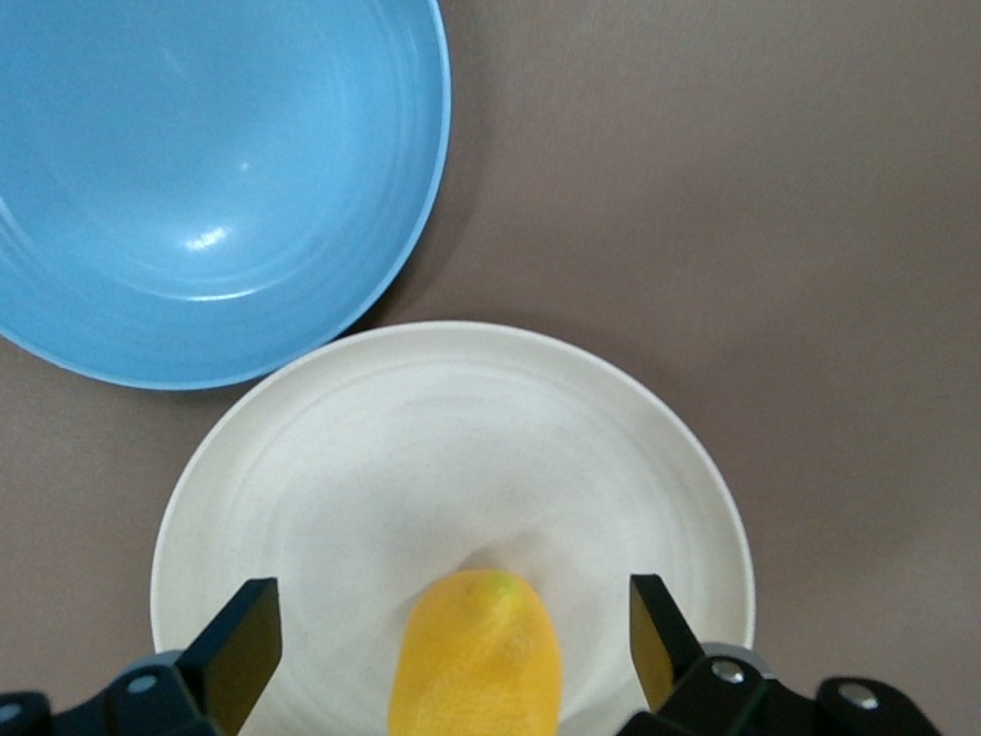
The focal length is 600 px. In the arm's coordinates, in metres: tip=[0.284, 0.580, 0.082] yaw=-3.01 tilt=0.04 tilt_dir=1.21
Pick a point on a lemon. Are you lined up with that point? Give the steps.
Lemon: at (477, 652)
Where the gripper would land: (468, 495)
Offset right in the image: about 0.005 m
Offset up in the image: about -0.031 m
Image right, in the arm's axes = (cos(yaw), sin(yaw)) = (cos(-3.01), sin(-3.01)) = (-0.991, -0.131)
Image up, in the arm's axes = (-sin(yaw), cos(yaw)) = (0.131, -0.991)
Move = offset right * image right + offset up * image up = 0.005 * (-0.991, -0.131) + (-0.031) * (0.131, -0.991) = (-0.009, 0.030) m
Target = tip + move = (0.284, 0.580) + (-0.009, 0.030) = (0.275, 0.610) m
Distance to move = sqrt((-0.009)^2 + 0.030^2) = 0.031 m
Lined up (within 0.02 m)? 0.031 >= 0.02, so no
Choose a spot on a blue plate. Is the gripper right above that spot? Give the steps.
Blue plate: at (201, 169)
Where the gripper would land: (468, 495)
Offset right in the image: about -0.095 m
Offset up in the image: about 0.125 m
Image right, in the arm's axes = (cos(yaw), sin(yaw)) = (cos(-3.01), sin(-3.01)) = (-0.991, -0.131)
Image up, in the arm's axes = (-sin(yaw), cos(yaw)) = (0.131, -0.991)
Move = offset right * image right + offset up * image up = -0.095 * (-0.991, -0.131) + 0.125 * (0.131, -0.991) = (0.111, -0.111) m
Target = tip + move = (0.284, 0.580) + (0.111, -0.111) = (0.395, 0.469) m
Distance to move = sqrt(0.111^2 + (-0.111)^2) = 0.157 m
Lined up (within 0.02 m)? 0.157 >= 0.02, so no
